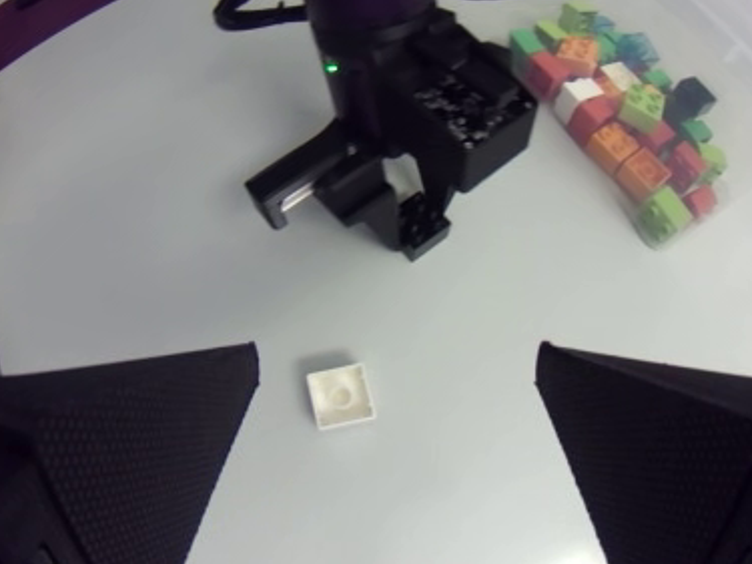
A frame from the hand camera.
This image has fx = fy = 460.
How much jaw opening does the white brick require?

Approx. 32 millimeters.

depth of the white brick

Approx. 236 millimeters.

